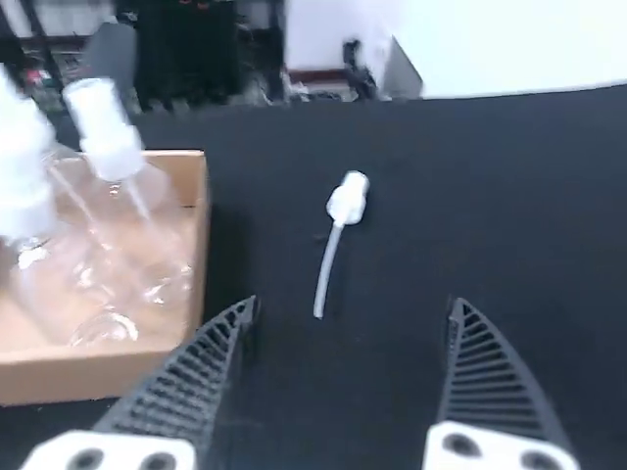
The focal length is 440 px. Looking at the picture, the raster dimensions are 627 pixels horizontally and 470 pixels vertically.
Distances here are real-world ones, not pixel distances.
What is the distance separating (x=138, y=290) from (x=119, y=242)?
40 mm

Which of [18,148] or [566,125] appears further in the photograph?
[566,125]

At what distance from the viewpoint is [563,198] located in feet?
1.05

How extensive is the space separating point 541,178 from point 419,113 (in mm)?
107

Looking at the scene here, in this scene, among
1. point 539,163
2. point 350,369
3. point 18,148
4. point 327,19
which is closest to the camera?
point 18,148

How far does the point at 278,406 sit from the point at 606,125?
13.40 inches

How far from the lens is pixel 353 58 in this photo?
4.659 feet

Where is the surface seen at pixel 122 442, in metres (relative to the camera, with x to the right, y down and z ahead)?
(-0.031, 0.036, 0.076)

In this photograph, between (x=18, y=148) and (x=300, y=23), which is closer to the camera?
(x=18, y=148)

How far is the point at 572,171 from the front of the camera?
1.099 feet

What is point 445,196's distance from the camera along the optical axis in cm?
31.9

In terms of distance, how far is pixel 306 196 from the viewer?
0.32 metres

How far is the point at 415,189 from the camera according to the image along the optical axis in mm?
322

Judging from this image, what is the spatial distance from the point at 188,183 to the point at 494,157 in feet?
0.75

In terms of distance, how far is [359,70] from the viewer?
1.38 meters

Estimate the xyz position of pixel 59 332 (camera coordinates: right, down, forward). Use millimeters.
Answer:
(-142, 58, 256)

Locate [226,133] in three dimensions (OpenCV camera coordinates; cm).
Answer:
(-6.5, -7.8, 35.5)

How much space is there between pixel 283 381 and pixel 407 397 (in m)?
0.07

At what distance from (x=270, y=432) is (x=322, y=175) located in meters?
0.18

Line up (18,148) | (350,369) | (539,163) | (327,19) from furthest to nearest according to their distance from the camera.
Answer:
(327,19)
(539,163)
(350,369)
(18,148)

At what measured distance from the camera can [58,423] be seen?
8.99 inches

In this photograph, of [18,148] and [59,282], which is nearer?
[18,148]

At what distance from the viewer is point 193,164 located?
0.976 feet
